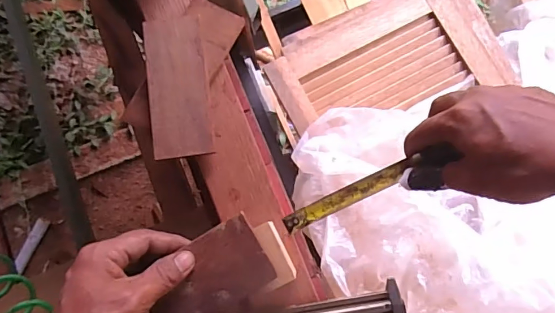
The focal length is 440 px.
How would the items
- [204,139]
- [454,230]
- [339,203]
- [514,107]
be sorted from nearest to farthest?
[514,107] < [339,203] < [204,139] < [454,230]

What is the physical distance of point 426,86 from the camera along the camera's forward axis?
1.075 m

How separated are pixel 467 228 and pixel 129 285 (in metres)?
0.639

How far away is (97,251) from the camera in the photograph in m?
0.350

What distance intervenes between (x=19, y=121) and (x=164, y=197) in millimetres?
1488

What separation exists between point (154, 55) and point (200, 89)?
6.5 centimetres

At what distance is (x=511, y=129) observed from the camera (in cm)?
29.5

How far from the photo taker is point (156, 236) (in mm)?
385

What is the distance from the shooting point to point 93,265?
13.49 inches

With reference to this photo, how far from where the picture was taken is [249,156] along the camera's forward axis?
48.3 centimetres

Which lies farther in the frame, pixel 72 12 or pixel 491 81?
pixel 72 12

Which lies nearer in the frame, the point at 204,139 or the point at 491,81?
the point at 204,139

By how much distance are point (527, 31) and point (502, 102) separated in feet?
3.436

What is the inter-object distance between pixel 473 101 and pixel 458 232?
510 millimetres

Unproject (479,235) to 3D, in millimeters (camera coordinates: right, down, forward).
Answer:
(364, 141, 790)

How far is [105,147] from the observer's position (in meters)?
2.177

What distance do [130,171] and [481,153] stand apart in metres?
2.027

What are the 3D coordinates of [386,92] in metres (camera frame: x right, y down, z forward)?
(0.271, -0.158, 1.084)

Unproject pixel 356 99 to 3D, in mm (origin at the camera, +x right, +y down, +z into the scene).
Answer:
(195, -139, 1073)

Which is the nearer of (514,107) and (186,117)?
(514,107)

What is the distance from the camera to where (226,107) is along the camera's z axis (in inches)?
19.37

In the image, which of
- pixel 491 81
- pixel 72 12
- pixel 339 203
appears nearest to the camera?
pixel 339 203

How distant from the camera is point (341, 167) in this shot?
2.648 ft
